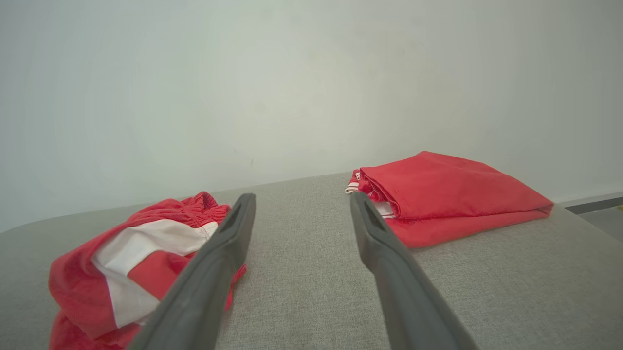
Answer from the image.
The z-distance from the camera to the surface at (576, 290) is 0.191 meters.
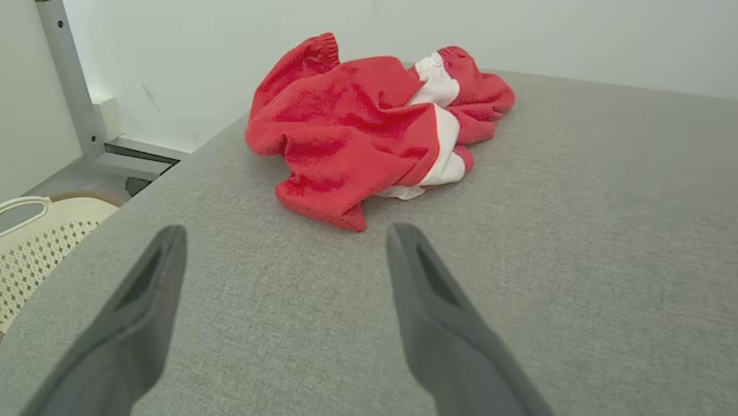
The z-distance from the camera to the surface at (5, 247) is 0.632 meters.
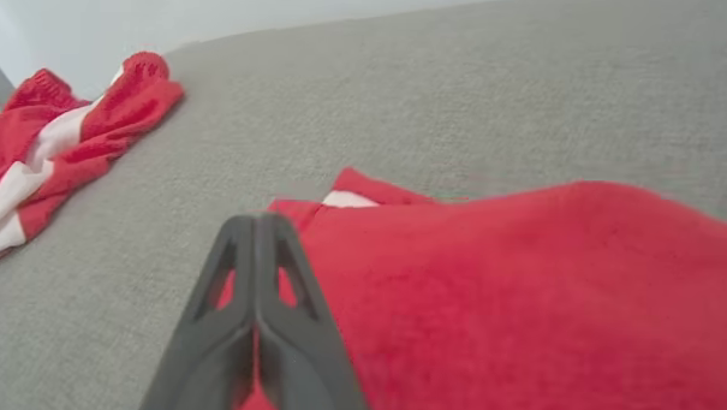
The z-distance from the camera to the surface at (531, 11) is 0.348 meters.
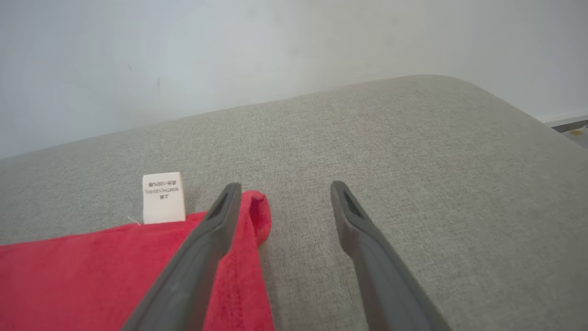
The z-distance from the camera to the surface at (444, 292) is 0.110 meters.
